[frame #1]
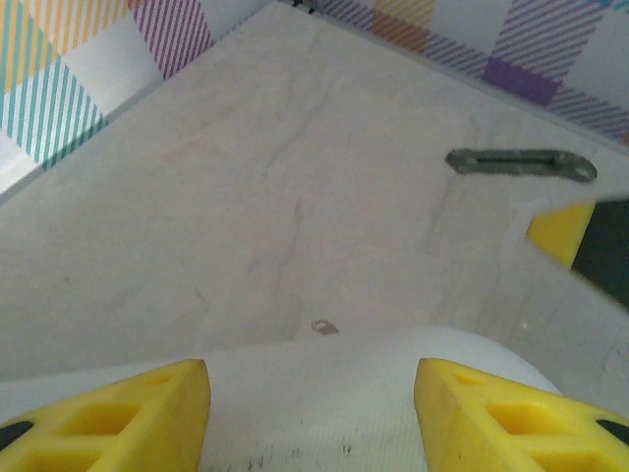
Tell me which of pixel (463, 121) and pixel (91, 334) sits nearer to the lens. Pixel (91, 334).
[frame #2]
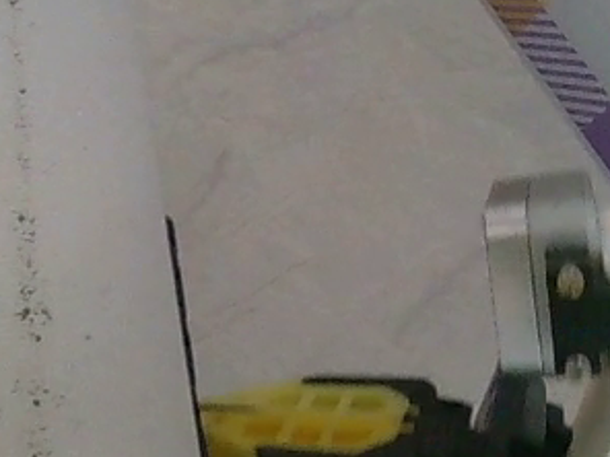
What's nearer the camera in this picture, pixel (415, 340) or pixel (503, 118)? Pixel (415, 340).
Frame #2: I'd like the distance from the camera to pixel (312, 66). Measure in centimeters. 46.8 cm.
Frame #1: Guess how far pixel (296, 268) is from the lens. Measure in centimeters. 34.0 cm.
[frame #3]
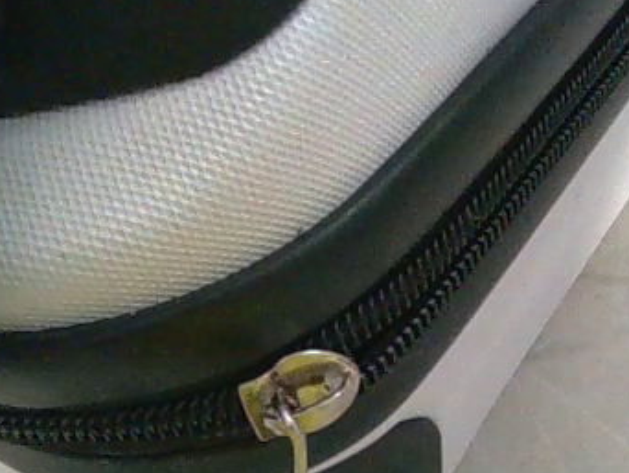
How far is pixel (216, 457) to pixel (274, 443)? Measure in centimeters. 0.8 cm.
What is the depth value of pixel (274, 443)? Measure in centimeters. 9.3 cm.
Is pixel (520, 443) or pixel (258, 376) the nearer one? Pixel (258, 376).
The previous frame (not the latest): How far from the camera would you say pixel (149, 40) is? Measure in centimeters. 42.8 cm.
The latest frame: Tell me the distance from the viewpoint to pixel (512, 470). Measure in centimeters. 20.0 cm.
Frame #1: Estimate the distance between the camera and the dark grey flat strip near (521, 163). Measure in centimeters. 37.2 cm.
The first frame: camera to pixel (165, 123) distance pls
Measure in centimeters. 43.2 cm.
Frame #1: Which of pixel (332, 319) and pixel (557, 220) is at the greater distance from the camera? Pixel (332, 319).
